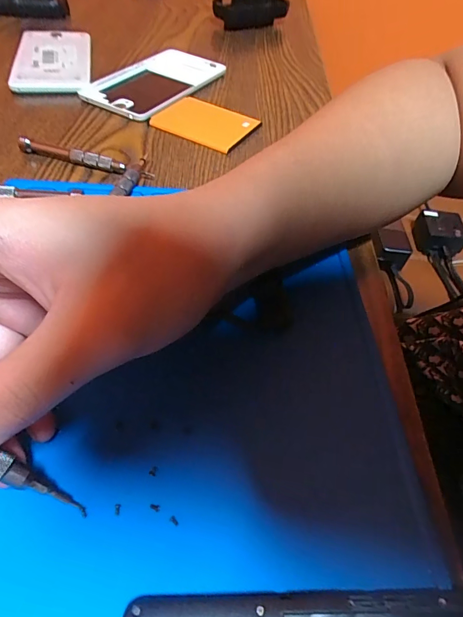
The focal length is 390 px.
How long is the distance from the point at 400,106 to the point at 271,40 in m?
0.375

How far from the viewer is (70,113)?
1.115 feet

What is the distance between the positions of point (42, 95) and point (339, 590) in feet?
1.396

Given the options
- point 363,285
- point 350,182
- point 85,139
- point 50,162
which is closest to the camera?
point 350,182

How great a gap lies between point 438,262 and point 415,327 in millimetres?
284

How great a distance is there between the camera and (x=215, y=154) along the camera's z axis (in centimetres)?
31.8

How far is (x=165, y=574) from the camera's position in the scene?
13.5 cm

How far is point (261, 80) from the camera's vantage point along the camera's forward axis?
0.427 metres

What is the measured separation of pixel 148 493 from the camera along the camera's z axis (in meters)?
0.151

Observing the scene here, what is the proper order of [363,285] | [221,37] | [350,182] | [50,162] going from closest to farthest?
1. [350,182]
2. [363,285]
3. [50,162]
4. [221,37]

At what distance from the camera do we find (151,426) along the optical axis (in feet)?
0.550

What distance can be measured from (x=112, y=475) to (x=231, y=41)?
54.3 cm

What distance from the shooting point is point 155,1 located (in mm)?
589

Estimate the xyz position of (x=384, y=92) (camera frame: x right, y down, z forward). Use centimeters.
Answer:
(9.6, -13.5, 24.1)

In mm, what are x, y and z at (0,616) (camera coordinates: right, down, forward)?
(-77, 103, 129)

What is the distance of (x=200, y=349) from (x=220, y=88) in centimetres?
32.4

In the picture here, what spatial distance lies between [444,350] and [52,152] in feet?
1.446

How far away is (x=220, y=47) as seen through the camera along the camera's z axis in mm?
499

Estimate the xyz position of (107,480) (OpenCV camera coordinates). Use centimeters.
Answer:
(-4.9, 6.8, 15.2)

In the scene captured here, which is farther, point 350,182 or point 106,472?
point 350,182

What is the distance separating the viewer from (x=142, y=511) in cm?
14.7

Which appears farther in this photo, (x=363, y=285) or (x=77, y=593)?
(x=363, y=285)
